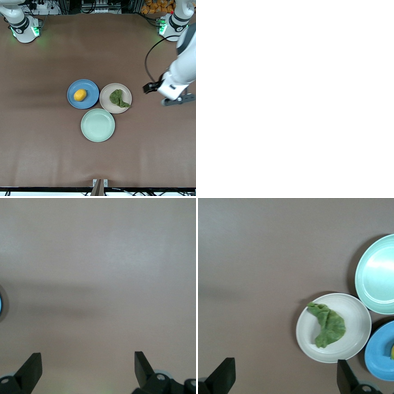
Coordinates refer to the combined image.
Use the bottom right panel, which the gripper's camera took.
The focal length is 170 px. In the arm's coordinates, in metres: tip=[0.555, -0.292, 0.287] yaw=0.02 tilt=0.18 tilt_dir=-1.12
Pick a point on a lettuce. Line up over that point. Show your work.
Lettuce: pixel (328, 324)
Where the gripper would land: (284, 298)
Error right in the picture ≈ 0.110 m
Error up in the picture ≈ -0.068 m
Picture right, in the arm's axes = (cos(yaw), sin(yaw)) = (cos(0.02), sin(0.02)) = (1.000, 0.020)
Picture up, in the arm's axes = (-sin(yaw), cos(yaw)) = (-0.020, 1.000)
Move = error right · picture right + error up · picture up = 0.110 · (1.000, 0.020) + (-0.068) · (-0.020, 1.000) = (0.111, -0.066) m
New position = tip + move = (0.555, -0.292) + (0.111, -0.066) = (0.666, -0.358) m
Distance to move = √(0.111² + (-0.066)²) = 0.129 m
Lined up before the move (within 0.02 m)? 0.129 ≥ 0.02, so no
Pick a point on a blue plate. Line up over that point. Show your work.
Blue plate: pixel (378, 360)
Where the gripper would land: (284, 298)
Error right in the picture ≈ 0.266 m
Error up in the picture ≈ -0.194 m
Picture right, in the arm's axes = (cos(yaw), sin(yaw)) = (cos(0.02), sin(0.02)) = (1.000, 0.020)
Picture up, in the arm's axes = (-sin(yaw), cos(yaw)) = (-0.020, 1.000)
Move = error right · picture right + error up · picture up = 0.266 · (1.000, 0.020) + (-0.194) · (-0.020, 1.000) = (0.270, -0.189) m
New position = tip + move = (0.555, -0.292) + (0.270, -0.189) = (0.825, -0.481) m
Distance to move = √(0.270² + (-0.189)²) = 0.330 m
Lined up before the move (within 0.02 m)? 0.330 ≥ 0.02, so no
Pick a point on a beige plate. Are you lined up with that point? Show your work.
Beige plate: pixel (355, 341)
Where the gripper would land: (284, 298)
Error right in the picture ≈ 0.187 m
Error up in the picture ≈ -0.122 m
Picture right, in the arm's axes = (cos(yaw), sin(yaw)) = (cos(0.02), sin(0.02)) = (1.000, 0.020)
Picture up, in the arm's axes = (-sin(yaw), cos(yaw)) = (-0.020, 1.000)
Move = error right · picture right + error up · picture up = 0.187 · (1.000, 0.020) + (-0.122) · (-0.020, 1.000) = (0.189, -0.118) m
New position = tip + move = (0.555, -0.292) + (0.189, -0.118) = (0.744, -0.410) m
Distance to move = √(0.189² + (-0.118)²) = 0.223 m
Lined up (within 0.02 m)? 0.223 ≥ 0.02, so no
